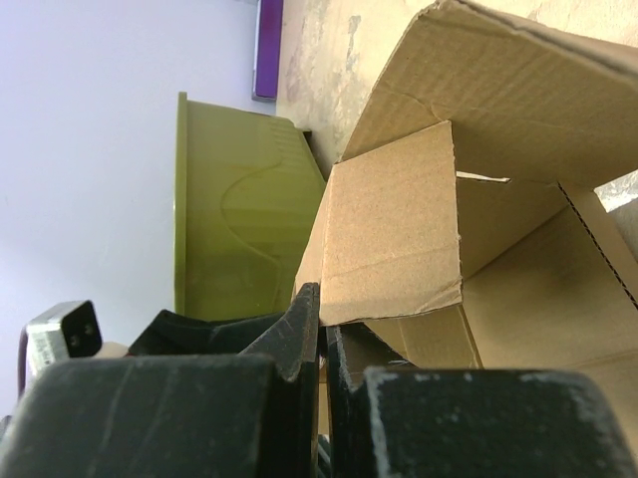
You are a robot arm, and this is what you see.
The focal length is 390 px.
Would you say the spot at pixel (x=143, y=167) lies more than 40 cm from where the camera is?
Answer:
yes
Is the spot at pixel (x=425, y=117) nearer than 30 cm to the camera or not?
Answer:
yes
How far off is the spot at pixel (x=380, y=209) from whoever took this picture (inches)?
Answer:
That's 4.3 in.
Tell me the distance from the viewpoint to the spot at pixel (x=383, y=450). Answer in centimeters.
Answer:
Looks like 3.0 cm.
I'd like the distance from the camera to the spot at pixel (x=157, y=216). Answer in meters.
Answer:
Depth: 0.704 m.
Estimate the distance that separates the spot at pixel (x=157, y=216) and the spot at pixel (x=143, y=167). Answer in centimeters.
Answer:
It comes to 8.9 cm.
